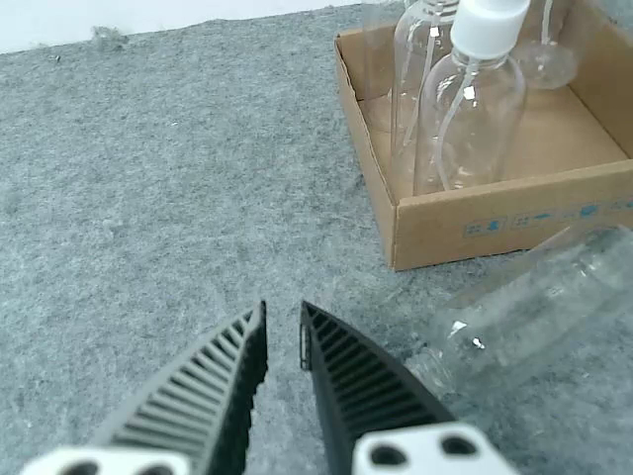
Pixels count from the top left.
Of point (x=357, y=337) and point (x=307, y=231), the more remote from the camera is point (x=307, y=231).
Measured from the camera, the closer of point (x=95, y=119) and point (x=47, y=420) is point (x=47, y=420).
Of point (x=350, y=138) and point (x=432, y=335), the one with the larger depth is point (x=350, y=138).
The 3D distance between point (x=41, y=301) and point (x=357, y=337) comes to 22.4 centimeters.
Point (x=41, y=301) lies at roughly 26.0 centimeters from the camera.
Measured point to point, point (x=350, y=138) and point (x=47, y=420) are 23.8 centimeters apart.
